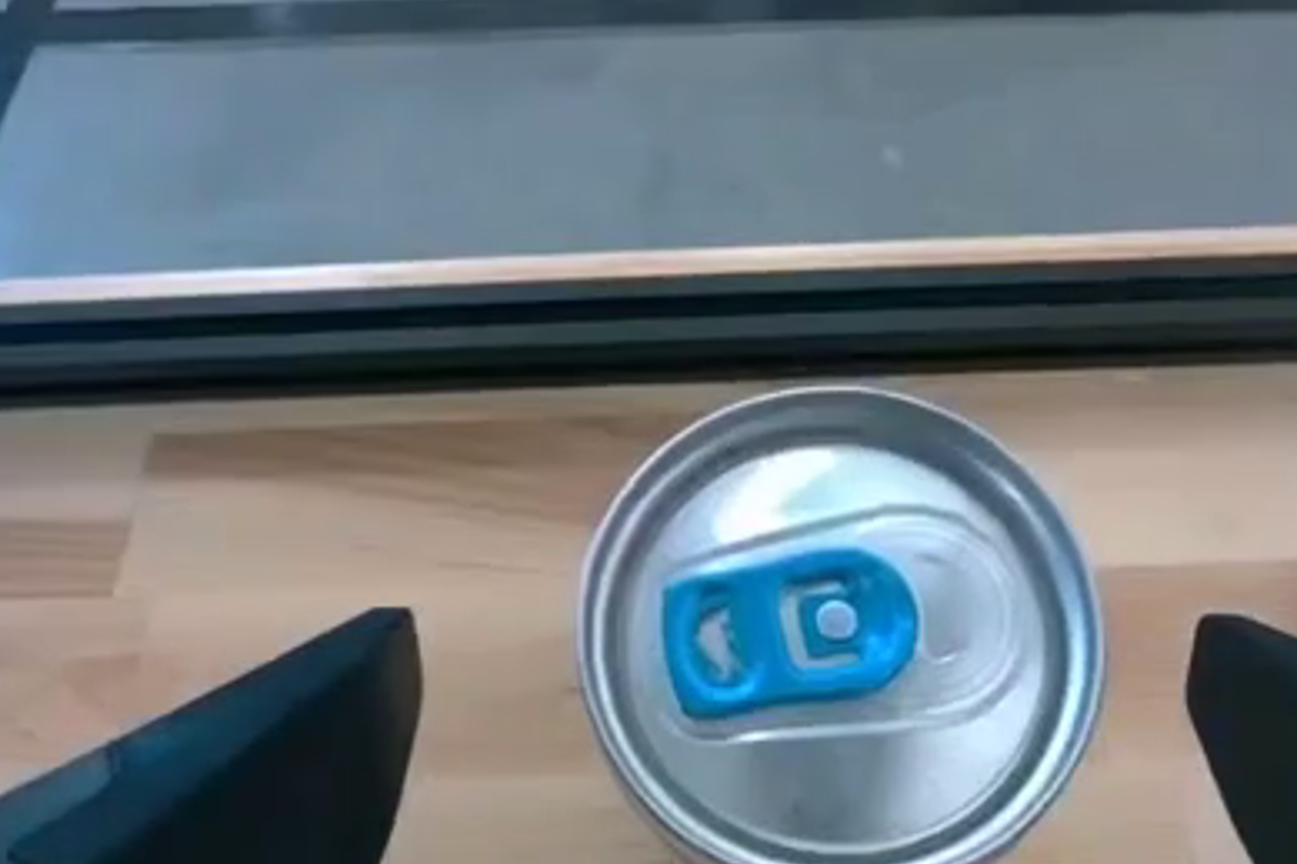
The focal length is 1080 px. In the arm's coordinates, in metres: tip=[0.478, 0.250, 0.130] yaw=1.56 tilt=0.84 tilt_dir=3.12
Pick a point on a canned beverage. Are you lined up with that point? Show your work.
Canned beverage: pixel (845, 608)
Spot straight below the gripper: (809, 658)
Gap right in the picture ~ 0.004 m
Gap up in the picture ~ 0.005 m
Picture right, in the arm's axes = (cos(yaw), sin(yaw)) = (cos(1.56), sin(1.56)) = (0.011, 1.000)
Picture up, in the arm's axes = (-sin(yaw), cos(yaw)) = (-1.000, 0.011)
Move = gap right * picture right + gap up * picture up = 0.004 * (0.011, 1.000) + 0.005 * (-1.000, 0.011) = (-0.005, 0.004) m
Goal = tip + move = (0.478, 0.250) + (-0.005, 0.004) = (0.473, 0.254) m
Distance to move = sqrt((-0.005)**2 + 0.004**2) = 0.006 m
Lined up (within 0.02 m)? 0.006 < 0.02, so yes
